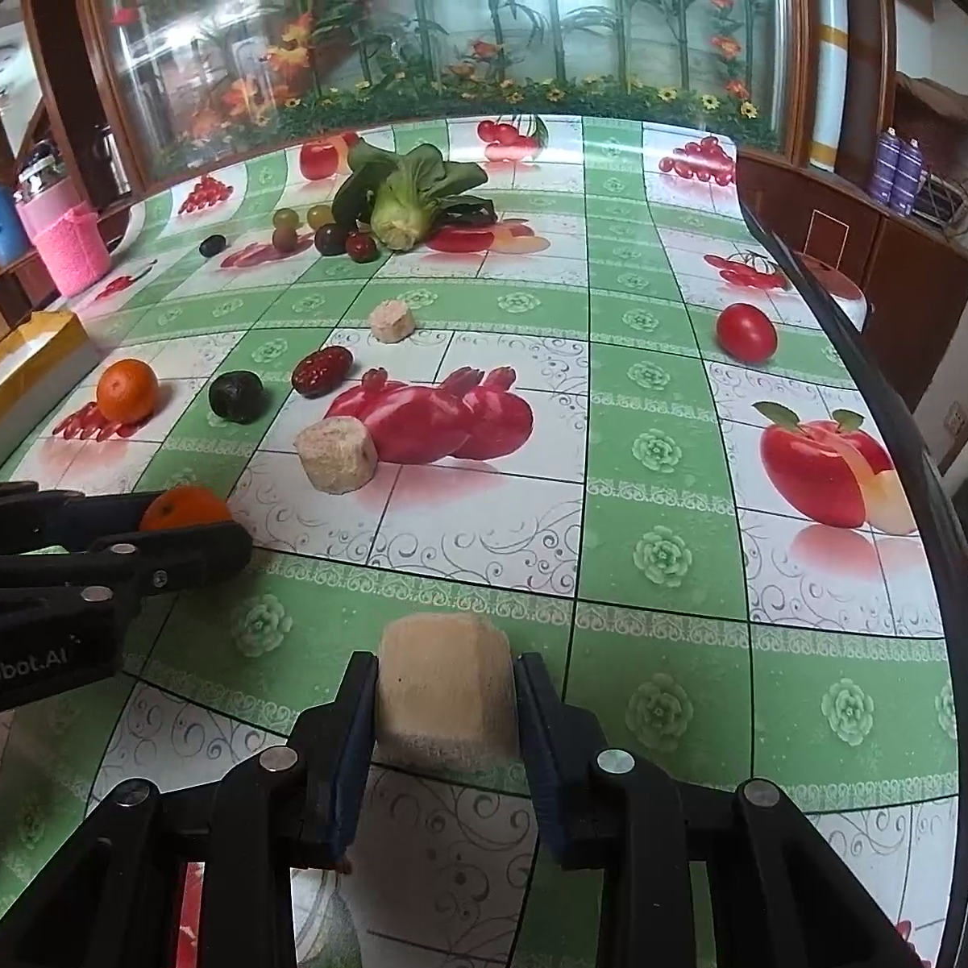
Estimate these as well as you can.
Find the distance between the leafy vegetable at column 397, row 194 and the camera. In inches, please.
11.4 inches
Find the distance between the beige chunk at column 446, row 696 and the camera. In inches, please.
4.0 inches
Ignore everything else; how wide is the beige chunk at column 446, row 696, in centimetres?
3.0 centimetres
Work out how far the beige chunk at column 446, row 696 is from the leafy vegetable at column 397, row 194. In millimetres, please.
336 millimetres
